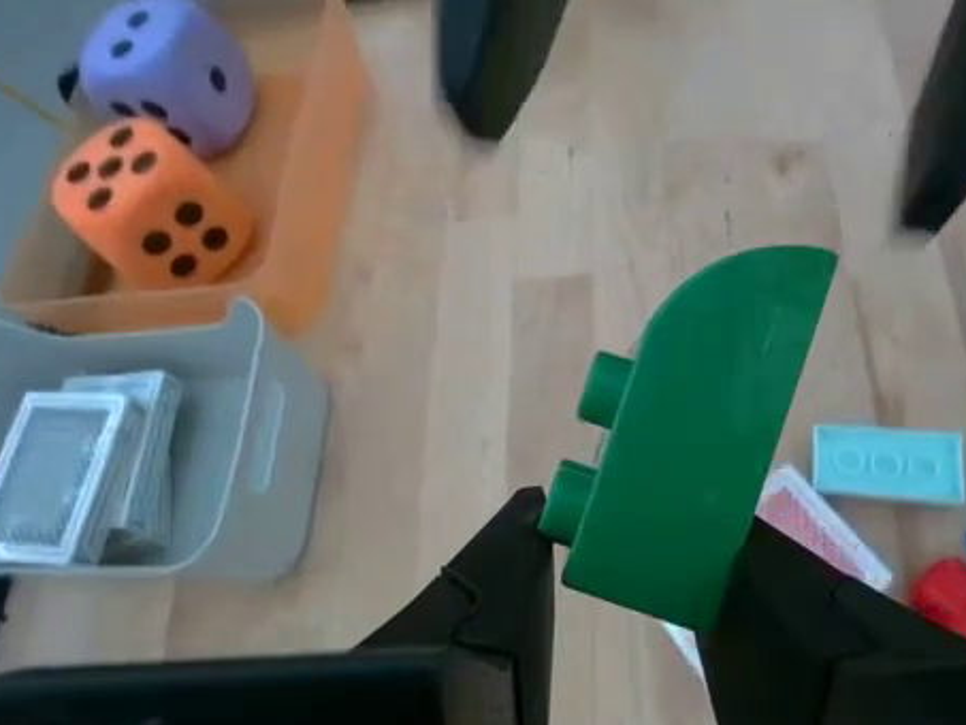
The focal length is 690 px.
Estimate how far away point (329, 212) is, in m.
0.443
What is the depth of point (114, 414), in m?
0.361
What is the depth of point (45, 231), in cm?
43.5
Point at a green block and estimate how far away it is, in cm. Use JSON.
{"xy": [647, 514], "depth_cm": 8.1}
